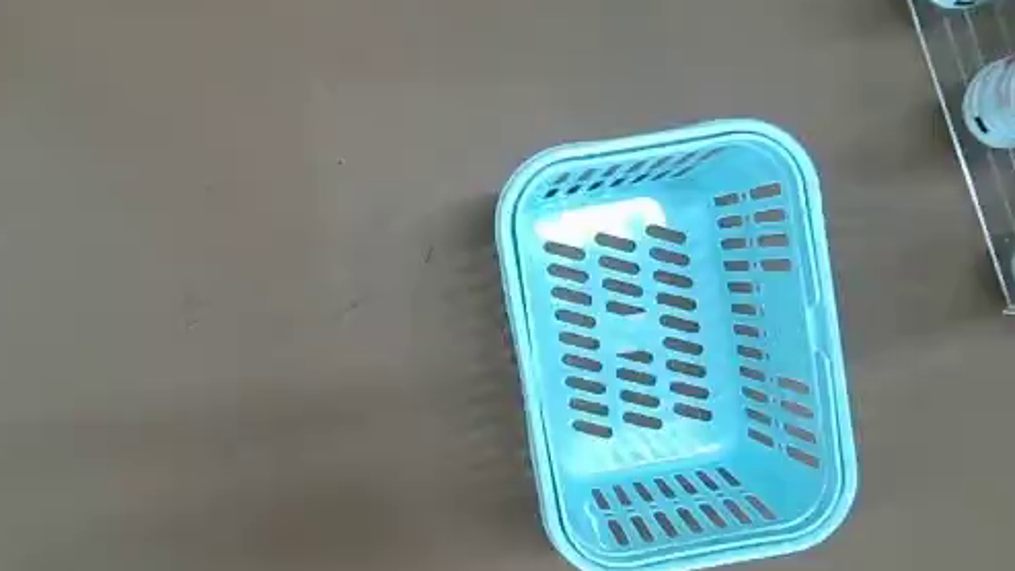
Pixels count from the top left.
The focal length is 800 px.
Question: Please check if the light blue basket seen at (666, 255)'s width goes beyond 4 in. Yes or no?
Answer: Yes.

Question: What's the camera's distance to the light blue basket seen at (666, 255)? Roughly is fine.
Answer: Around 63 cm.

